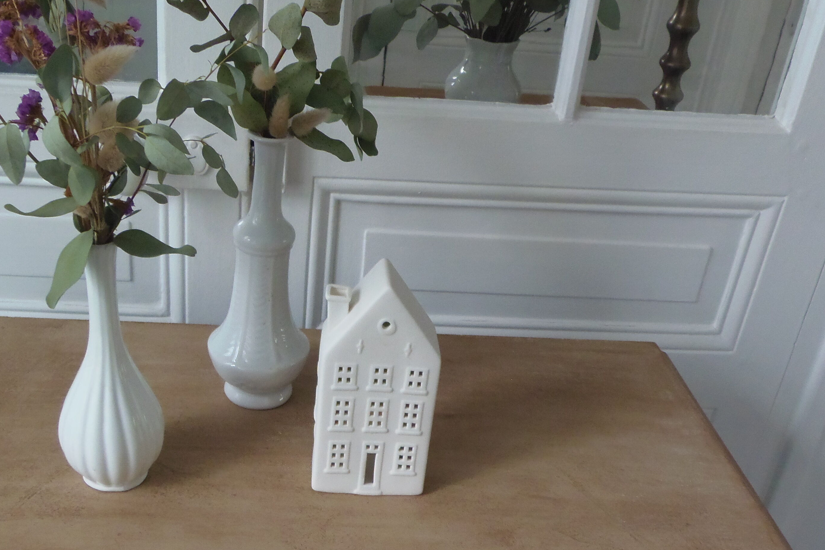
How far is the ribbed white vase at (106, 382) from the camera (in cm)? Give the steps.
Opposite edges: (117, 249), (79, 474)
True span ≈ 18.9 cm
Span in pixels = √((117 − 79)² + (474 − 249)²) = 228 px
Focal length ≈ 890 px
Depth = focal length × true span ÷ span in pixels = 890 × 18.9 ÷ 228 = 73.8 cm
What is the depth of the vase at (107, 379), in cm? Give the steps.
Opposite edges: (117, 248), (78, 473)
True span ≈ 18.9 cm
Span in pixels = √((117 − 78)² + (473 − 248)²) = 228 px
Depth = focal length × true span ÷ span in pixels = 890 × 18.9 ÷ 228 = 73.8 cm
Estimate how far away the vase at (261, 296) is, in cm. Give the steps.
Opposite edges: (288, 139), (230, 399)
True span ≈ 25.4 cm
Span in pixels = √((288 − 230)² + (399 − 139)²) = 266 px
Depth = focal length × true span ÷ span in pixels = 890 × 25.4 ÷ 266 = 85.0 cm
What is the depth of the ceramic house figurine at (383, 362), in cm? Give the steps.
Opposite edges: (386, 259), (364, 495)
True span ≈ 20.2 cm
Span in pixels = √((386 − 364)² + (495 − 259)²) = 237 px
Depth = focal length × true span ÷ span in pixels = 890 × 20.2 ÷ 237 = 75.9 cm
